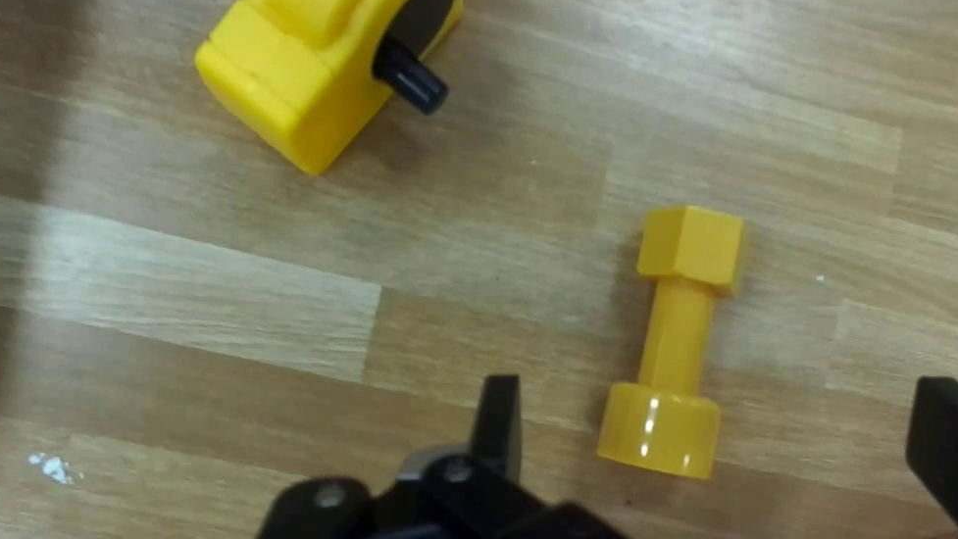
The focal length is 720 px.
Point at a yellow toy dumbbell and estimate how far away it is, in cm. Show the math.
Position in the image: (659, 425)
Edges: (652, 468), (704, 209)
Size in the image = √((704 - 652)² + (468 - 209)²) = 264 px
Physical size ≈ 6.6 cm
Depth = focal length · physical size / size in the image = 720 · 6.6 / 264 = 18.0 cm
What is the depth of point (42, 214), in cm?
18.5
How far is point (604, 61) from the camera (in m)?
0.206
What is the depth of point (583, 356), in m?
0.201
